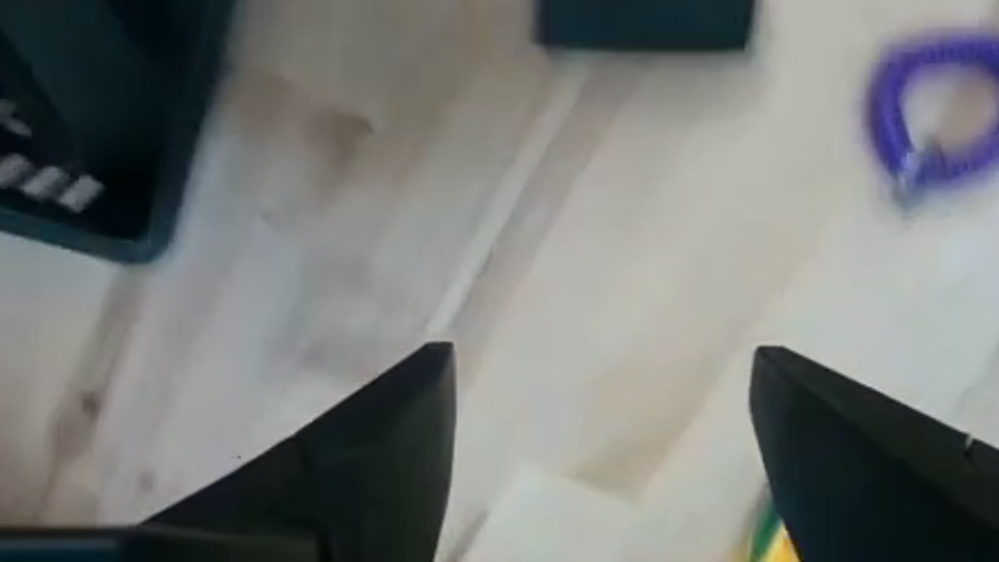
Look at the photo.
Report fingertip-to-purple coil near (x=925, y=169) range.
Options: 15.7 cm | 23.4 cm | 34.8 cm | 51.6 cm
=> 15.7 cm
